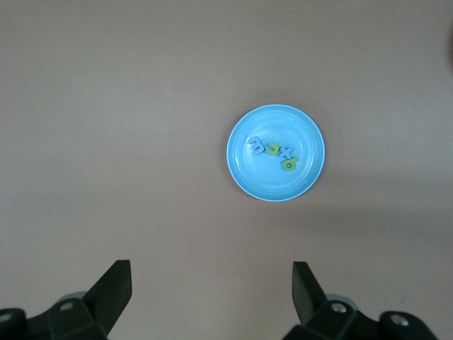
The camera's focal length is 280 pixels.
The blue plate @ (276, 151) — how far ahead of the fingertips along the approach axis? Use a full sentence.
Counting only the direction the gripper points, the blue plate @ (276, 151) is ahead of the jaw tips by 42.1 centimetres.
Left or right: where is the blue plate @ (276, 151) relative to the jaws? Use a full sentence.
To grasp the blue plate @ (276, 151), the jaws have to slide right.
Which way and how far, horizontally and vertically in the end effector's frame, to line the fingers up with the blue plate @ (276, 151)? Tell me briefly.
You'd move 11.0 centimetres right and 7.0 centimetres up.
